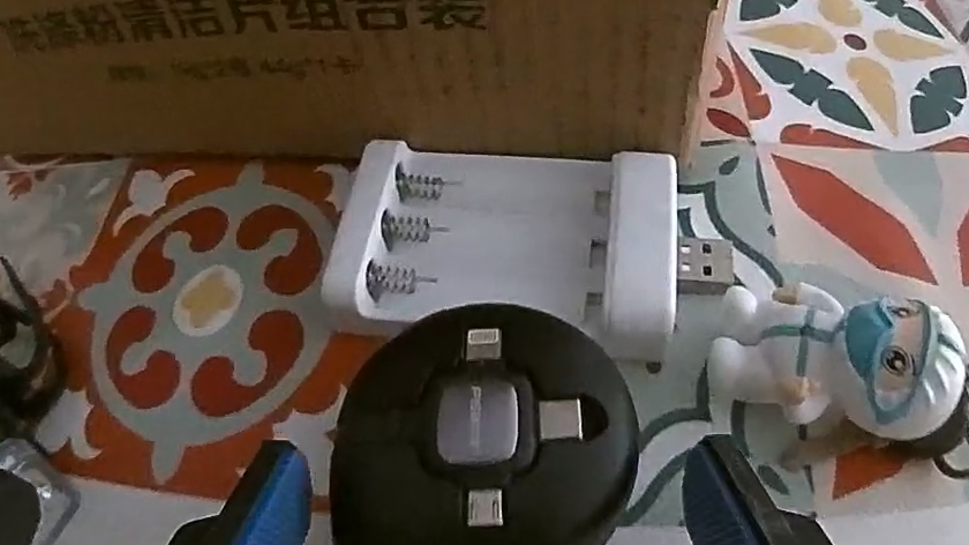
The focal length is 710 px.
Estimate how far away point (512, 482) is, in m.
0.11
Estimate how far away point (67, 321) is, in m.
0.17
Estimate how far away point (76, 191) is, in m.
0.20
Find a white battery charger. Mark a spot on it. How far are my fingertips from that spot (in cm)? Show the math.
Where the fingertips would meet: at (499, 462), depth ≈ 12.9 cm
White battery charger: at (502, 252), depth ≈ 15.9 cm
Forward = object depth - fingertip depth = 15.9 - 12.9 = 3.0 cm
Right of the fingertips ≈ 0.1 cm
Down from the fingertips ≈ -4.0 cm
Distance = √(forward² + right² + down²) = √(3.0² + 0.1² + (-4.0)²) = 5.0 cm
